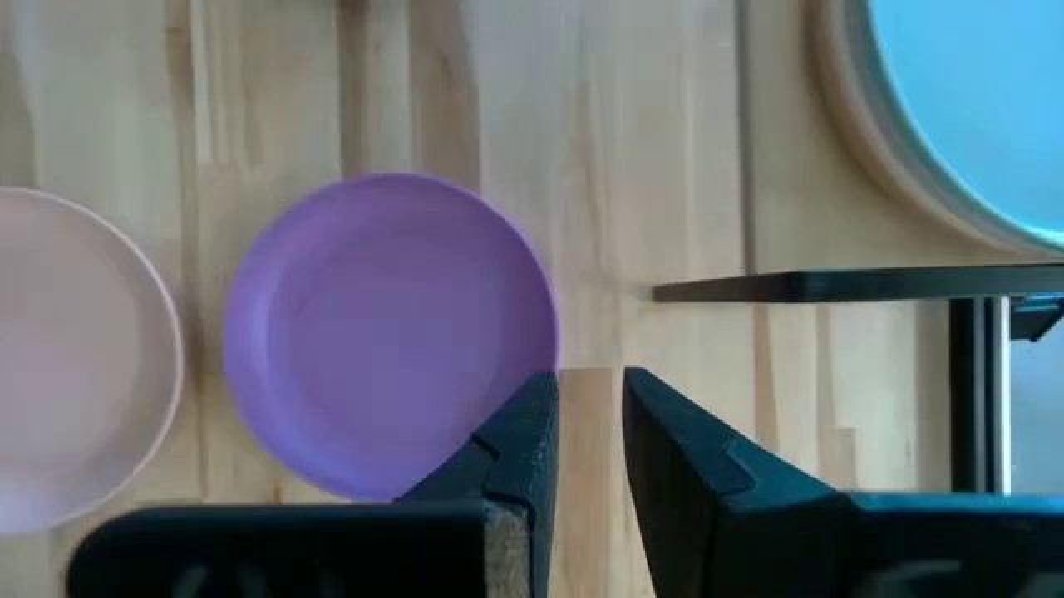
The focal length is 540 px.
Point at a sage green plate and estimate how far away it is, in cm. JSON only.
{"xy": [981, 100], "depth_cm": 19.2}
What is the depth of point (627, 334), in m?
0.356
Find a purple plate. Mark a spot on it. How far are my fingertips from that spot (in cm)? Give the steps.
Where the fingertips would meet: pixel (593, 392), depth ~ 10.9 cm
Purple plate: pixel (391, 333), depth ~ 34.0 cm
Forward = object depth - fingertip depth = 34.0 - 10.9 = 23.1 cm
Right of the fingertips ~ -10.5 cm
Down from the fingertips ~ 0.2 cm
Total distance = sqrt(forward**2 + right**2 + down**2) = sqrt(23.1**2 + (-10.5)**2 + 0.2**2) = 25.4 cm
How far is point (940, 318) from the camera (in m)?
0.372
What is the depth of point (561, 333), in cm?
35.2
